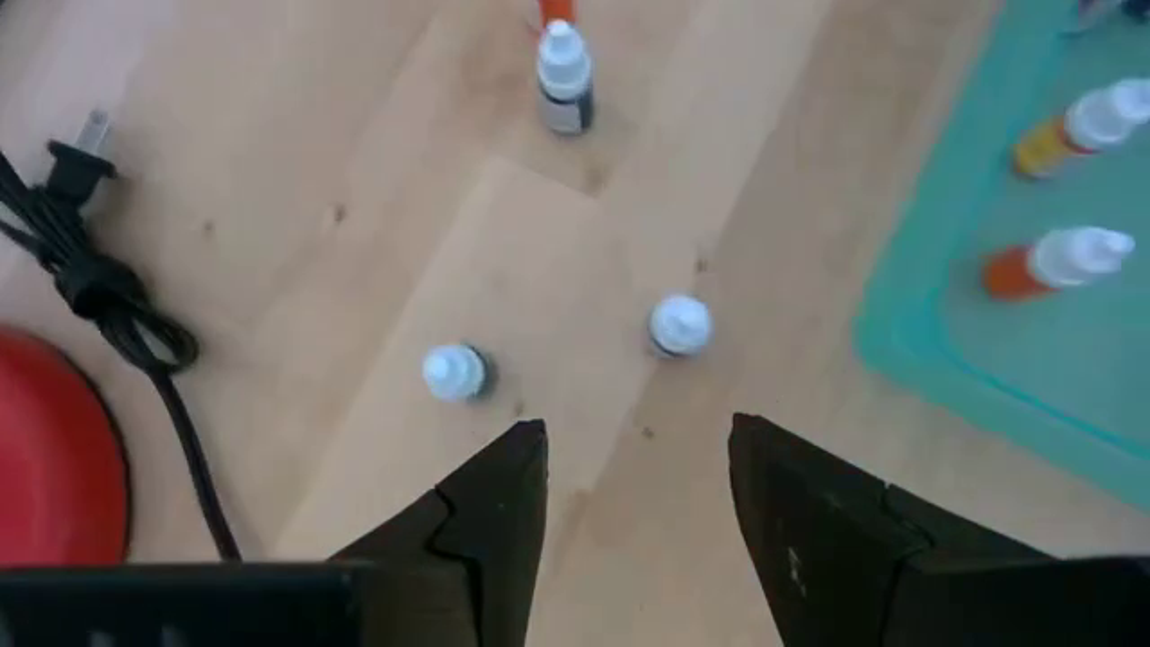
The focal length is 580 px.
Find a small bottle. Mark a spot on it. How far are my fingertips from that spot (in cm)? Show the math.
Where the fingertips would meet: pixel (633, 432), depth ≈ 11.0 cm
Small bottle: pixel (1075, 254), depth ≈ 17.8 cm
Forward = object depth − fingertip depth = 17.8 − 11.0 = 6.8 cm
Right of the fingertips ≈ 14.3 cm
Down from the fingertips ≈ -4.3 cm
Straight-line distance = √(forward² + right² + down²) = √(6.8² + 14.3² + (-4.3)²) = 16.4 cm
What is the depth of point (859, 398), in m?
0.214
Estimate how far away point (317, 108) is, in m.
0.231
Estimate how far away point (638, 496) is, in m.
0.210
